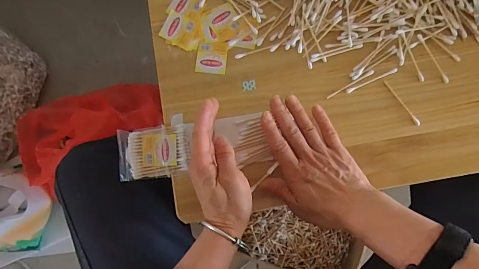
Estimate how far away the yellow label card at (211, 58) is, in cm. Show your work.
Opposite edges: (196, 58), (227, 58)
Actual size: about 4.1 cm
Size in pixels = 227 - 196 = 31 px
Focal length: about 340 px
Depth = focal length * actual size / size in pixels = 340 * 4.1 / 31 = 45.0 cm
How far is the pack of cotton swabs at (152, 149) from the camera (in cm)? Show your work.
Opposite edges: (119, 153), (187, 153)
Actual size: about 8.7 cm
Size in pixels = 187 - 119 = 68 px
Depth = focal length * actual size / size in pixels = 340 * 8.7 / 68 = 43.5 cm
